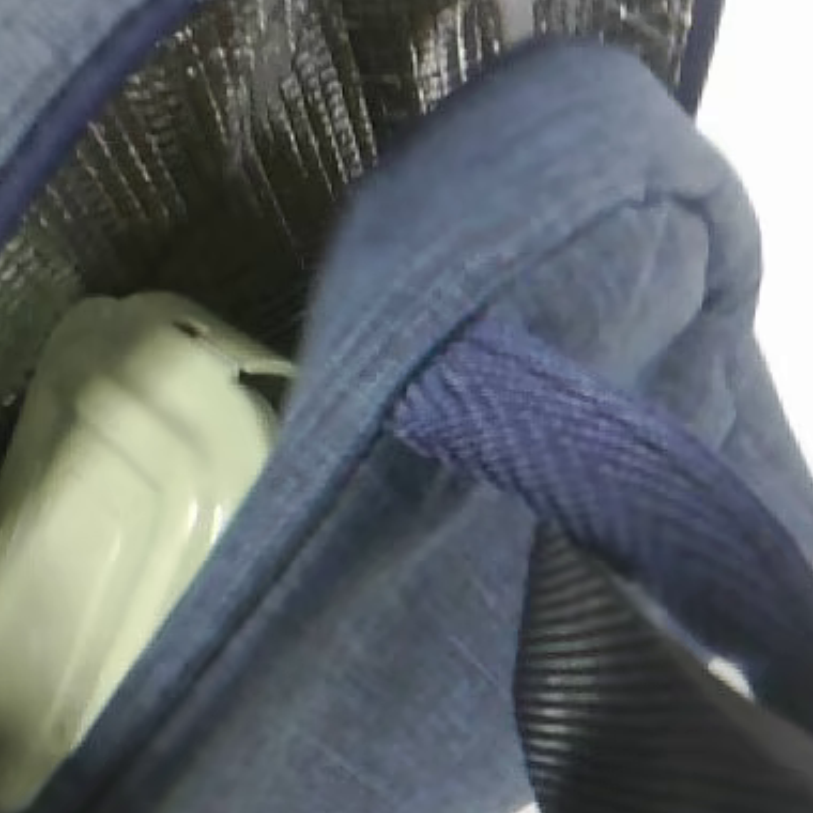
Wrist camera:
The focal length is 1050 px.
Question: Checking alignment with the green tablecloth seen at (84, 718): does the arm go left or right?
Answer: No green tablecloth in view, so I can't say.

